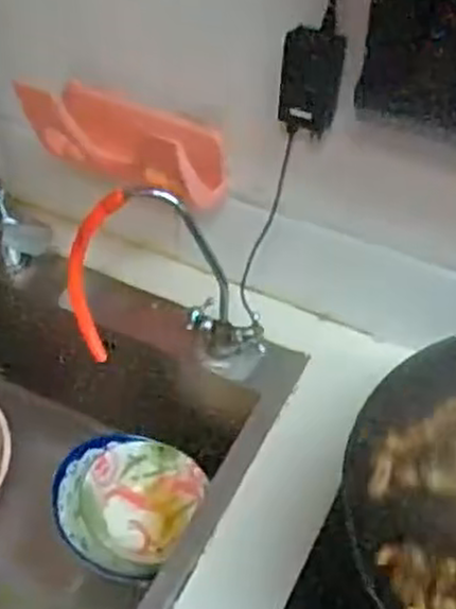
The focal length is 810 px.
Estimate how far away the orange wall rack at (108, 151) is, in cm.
84.3
